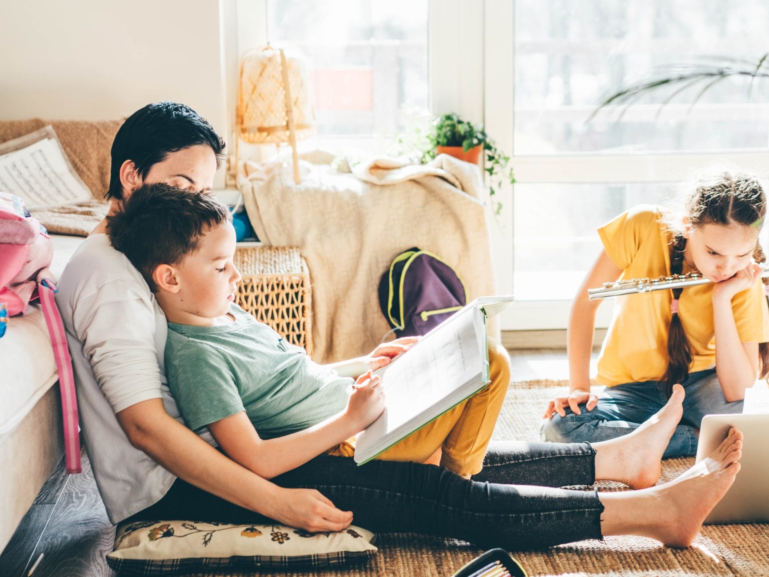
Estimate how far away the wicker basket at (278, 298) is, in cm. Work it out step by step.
Endpoints: (291, 247), (291, 343)
Real size ≈ 24.9 cm
Apparent size = 343 - 247 = 96 px
Focal length ≈ 890 px
Distance from the camera = focal length · real size / apparent size = 890 · 24.9 / 96 = 230.8 cm
